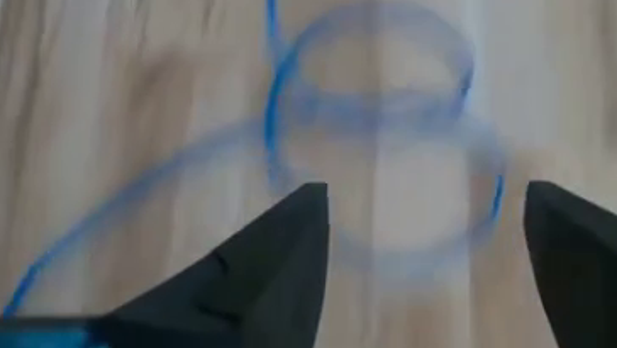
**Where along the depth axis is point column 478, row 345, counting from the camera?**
Roughly 20.6 centimeters

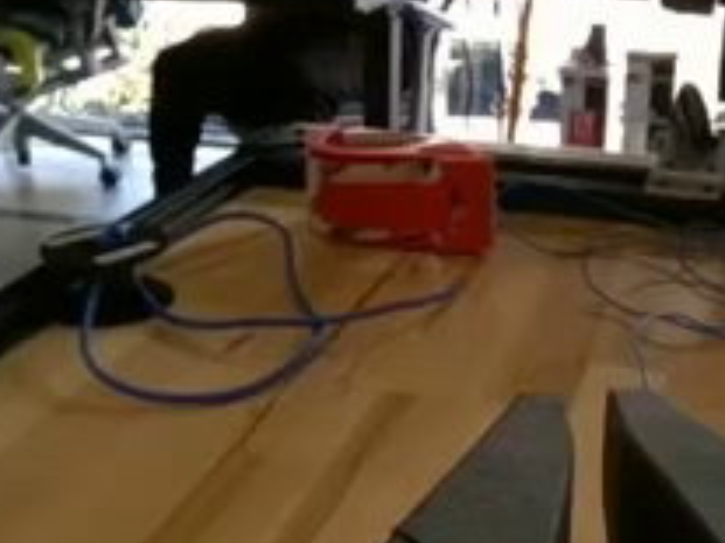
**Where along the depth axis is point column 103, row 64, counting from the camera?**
Roughly 390.1 centimeters

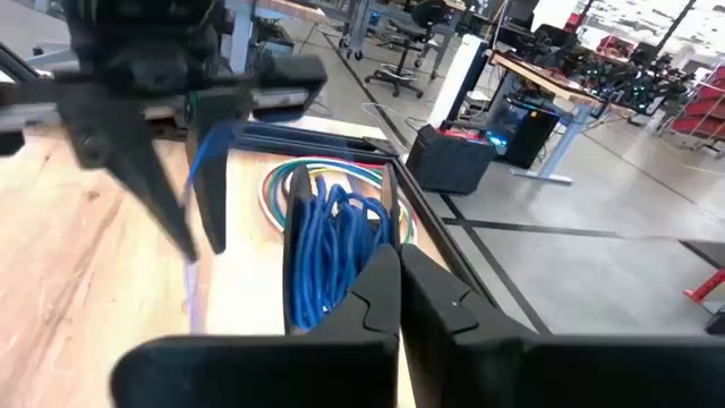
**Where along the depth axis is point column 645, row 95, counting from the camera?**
Roughly 283.2 centimeters

